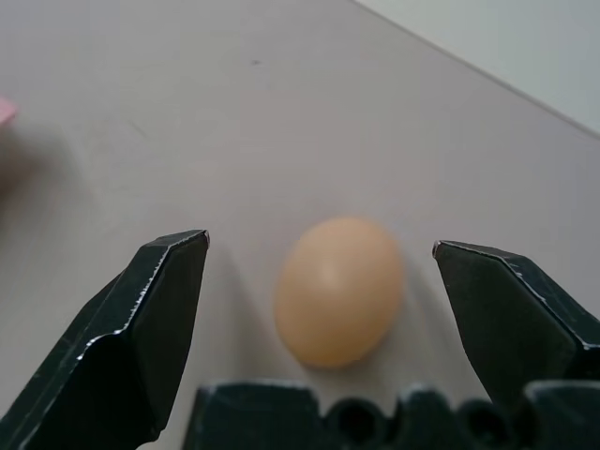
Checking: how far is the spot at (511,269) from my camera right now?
7.0 centimeters

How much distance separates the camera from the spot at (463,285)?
8.6 centimeters

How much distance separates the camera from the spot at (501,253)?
7.6 centimeters

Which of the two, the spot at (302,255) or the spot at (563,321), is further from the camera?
the spot at (302,255)

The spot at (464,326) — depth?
8.6 centimeters

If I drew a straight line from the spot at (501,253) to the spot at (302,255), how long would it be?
5.0 centimeters

